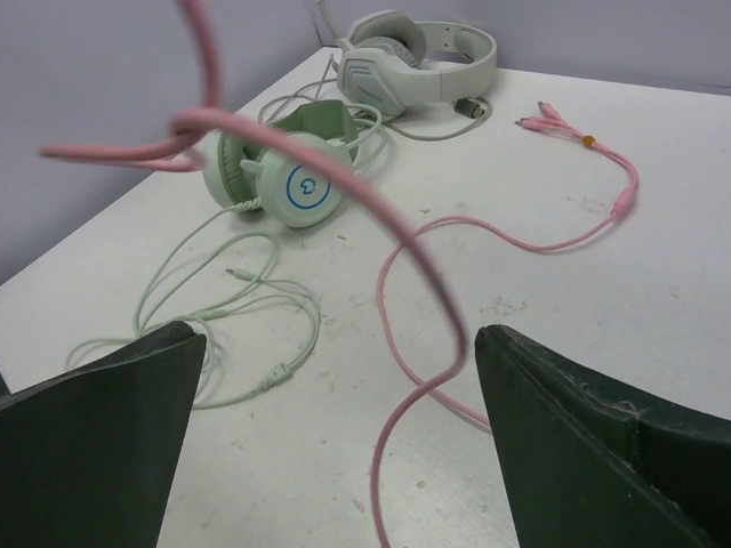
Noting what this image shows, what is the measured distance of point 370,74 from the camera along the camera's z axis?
2.011 feet

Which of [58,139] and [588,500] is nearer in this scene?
[588,500]

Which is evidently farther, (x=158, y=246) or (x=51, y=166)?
(x=51, y=166)

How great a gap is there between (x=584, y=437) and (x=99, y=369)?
3.66 inches

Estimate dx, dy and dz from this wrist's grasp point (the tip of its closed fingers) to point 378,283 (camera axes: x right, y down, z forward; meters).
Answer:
(0.021, -0.009, 0.324)

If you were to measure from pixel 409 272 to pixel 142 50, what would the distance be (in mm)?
549

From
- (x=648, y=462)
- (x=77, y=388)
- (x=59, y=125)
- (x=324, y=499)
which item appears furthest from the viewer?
(x=59, y=125)

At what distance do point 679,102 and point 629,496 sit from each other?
1.934ft

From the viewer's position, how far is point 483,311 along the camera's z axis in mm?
421

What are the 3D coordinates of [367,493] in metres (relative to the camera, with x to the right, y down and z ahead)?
(0.001, 0.152, 0.343)

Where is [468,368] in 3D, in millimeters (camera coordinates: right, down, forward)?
(80, 73, 388)

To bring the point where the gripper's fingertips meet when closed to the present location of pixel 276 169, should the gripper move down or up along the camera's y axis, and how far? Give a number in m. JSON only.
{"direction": "up", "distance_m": 0.123}

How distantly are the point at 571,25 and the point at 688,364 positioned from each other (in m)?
0.438

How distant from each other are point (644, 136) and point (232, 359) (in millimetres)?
468

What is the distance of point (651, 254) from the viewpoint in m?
0.414

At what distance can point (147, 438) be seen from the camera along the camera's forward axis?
0.109 metres

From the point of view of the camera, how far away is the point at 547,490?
10.1cm

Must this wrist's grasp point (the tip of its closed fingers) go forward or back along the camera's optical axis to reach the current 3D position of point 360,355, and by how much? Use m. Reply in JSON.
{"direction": "forward", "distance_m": 0.274}

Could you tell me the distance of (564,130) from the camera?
1.806 ft

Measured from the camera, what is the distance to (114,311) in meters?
0.552

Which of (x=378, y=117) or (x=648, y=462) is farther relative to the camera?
(x=378, y=117)

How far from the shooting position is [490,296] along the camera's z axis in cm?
42.8

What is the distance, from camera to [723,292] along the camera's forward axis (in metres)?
0.374

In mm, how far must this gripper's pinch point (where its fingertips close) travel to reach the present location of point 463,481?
231

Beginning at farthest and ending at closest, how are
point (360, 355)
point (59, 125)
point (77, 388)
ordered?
point (59, 125)
point (360, 355)
point (77, 388)

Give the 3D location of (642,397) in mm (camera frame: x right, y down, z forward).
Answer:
(50, 22, 91)

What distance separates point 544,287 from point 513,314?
38mm
